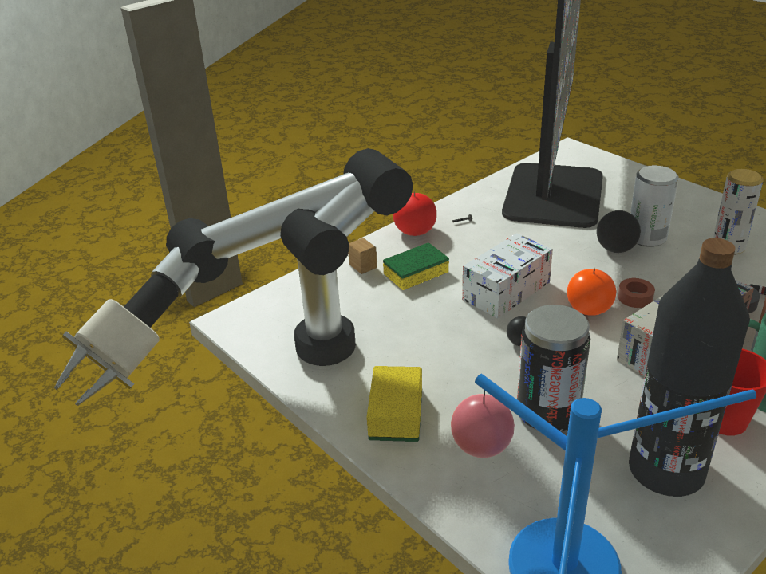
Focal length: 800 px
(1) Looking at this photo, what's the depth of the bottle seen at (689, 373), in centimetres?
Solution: 82
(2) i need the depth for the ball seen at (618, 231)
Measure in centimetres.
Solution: 129
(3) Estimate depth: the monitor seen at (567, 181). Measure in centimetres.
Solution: 153
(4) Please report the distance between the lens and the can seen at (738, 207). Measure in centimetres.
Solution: 126
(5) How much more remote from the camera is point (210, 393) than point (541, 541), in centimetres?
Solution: 144
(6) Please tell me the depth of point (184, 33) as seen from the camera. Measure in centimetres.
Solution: 222
